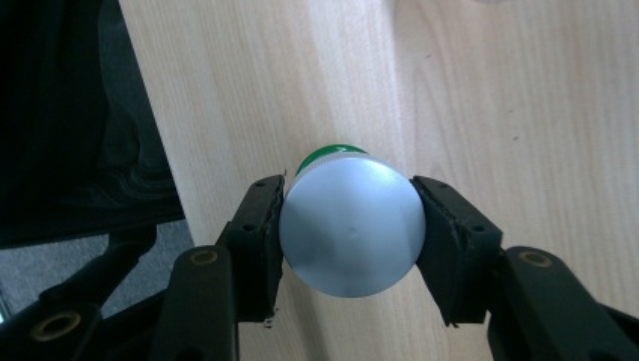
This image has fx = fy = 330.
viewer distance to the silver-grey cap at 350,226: 9 centimetres.
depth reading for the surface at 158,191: 29 centimetres.
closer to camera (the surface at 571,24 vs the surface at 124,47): The surface at 571,24.
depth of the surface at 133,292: 81 centimetres.
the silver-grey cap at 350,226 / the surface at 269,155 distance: 9 centimetres.
